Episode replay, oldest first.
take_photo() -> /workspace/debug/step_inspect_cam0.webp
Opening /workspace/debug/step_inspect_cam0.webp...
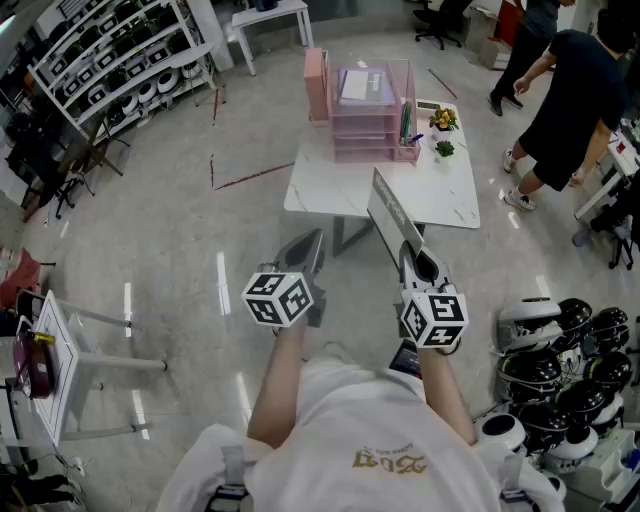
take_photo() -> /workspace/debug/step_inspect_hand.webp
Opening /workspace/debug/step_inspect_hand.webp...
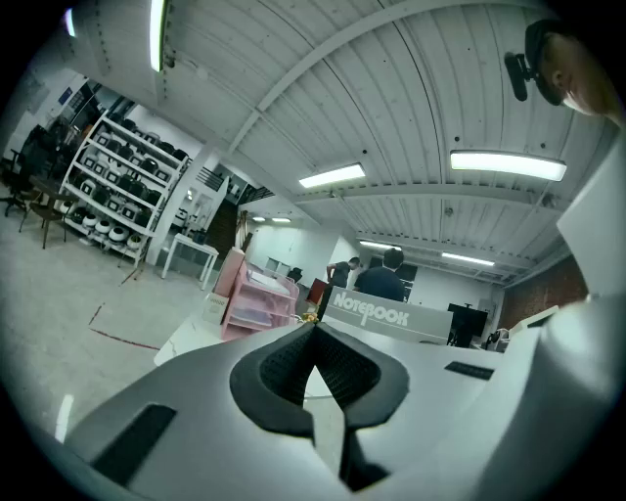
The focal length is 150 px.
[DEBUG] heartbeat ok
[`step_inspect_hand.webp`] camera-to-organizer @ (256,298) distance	0.57 m
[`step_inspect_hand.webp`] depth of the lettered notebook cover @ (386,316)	0.19 m
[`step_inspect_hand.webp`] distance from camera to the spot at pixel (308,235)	4.75 m
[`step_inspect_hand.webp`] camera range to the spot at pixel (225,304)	0.53 m
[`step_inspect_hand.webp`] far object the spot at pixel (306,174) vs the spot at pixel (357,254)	The spot at pixel (357,254)
